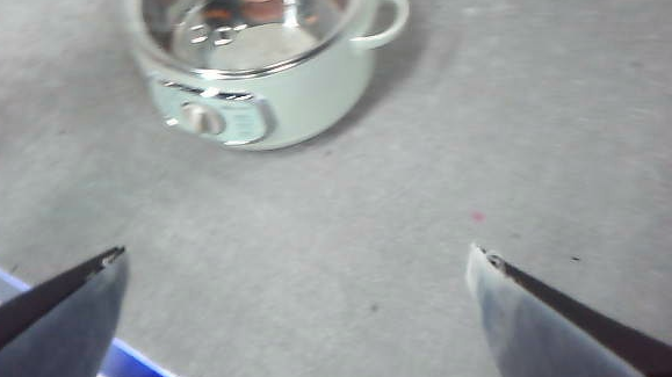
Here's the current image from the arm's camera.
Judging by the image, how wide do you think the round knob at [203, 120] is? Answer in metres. I'd estimate 0.034m.
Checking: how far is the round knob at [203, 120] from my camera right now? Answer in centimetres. That's 46.5cm.
